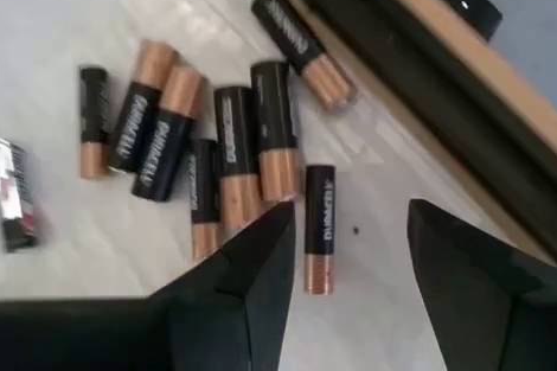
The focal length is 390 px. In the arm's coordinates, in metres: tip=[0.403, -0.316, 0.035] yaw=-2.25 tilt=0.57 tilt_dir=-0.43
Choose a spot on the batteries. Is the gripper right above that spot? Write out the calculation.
Batteries: pixel (223, 147)
Going straight down, the gripper lands at: (359, 224)
Error right in the picture ≈ -0.046 m
Error up in the picture ≈ 0.026 m
Picture right, in the arm's axes = (cos(yaw), sin(yaw)) = (cos(-2.25), sin(-2.25)) = (-0.628, -0.778)
Picture up, in the arm's axes = (-sin(yaw), cos(yaw)) = (0.778, -0.628)
Move = error right × picture right + error up × picture up = -0.046 × (-0.628, -0.778) + 0.026 × (0.778, -0.628) = (0.049, 0.019) m
New position = tip + move = (0.403, -0.316) + (0.049, 0.019) = (0.452, -0.297) m
Length of the move = √(0.049² + 0.019²) = 0.053 m
Lined up (within 0.02 m)? 0.053 ≥ 0.02, so no
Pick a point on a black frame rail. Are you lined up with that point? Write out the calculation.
Black frame rail: pixel (436, 75)
Going straight down, the gripper lands at: (359, 224)
Error right in the picture ≈ 0.027 m
Error up in the picture ≈ 0.048 m
Picture right, in the arm's axes = (cos(yaw), sin(yaw)) = (cos(-2.25), sin(-2.25)) = (-0.628, -0.778)
Picture up, in the arm's axes = (-sin(yaw), cos(yaw)) = (0.778, -0.628)
Move = error right × picture right + error up × picture up = 0.027 × (-0.628, -0.778) + 0.048 × (0.778, -0.628) = (0.020, -0.051) m
New position = tip + move = (0.403, -0.316) + (0.020, -0.051) = (0.423, -0.367) m
Length of the move = √(0.020² + (-0.051)²) = 0.055 m
Lined up (within 0.02 m)? 0.055 ≥ 0.02, so no
